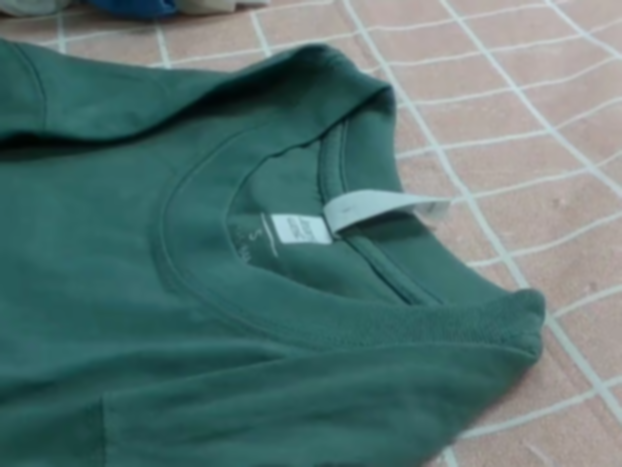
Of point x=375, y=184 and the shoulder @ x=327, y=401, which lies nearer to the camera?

the shoulder @ x=327, y=401

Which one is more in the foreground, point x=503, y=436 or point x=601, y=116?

point x=503, y=436

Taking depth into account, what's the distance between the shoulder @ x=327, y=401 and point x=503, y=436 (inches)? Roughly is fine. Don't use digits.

two inches

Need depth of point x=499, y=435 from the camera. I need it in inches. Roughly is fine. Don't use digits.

fourteen inches

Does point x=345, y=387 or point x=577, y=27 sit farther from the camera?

point x=577, y=27

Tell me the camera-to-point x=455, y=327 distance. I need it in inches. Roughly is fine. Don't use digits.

fifteen inches

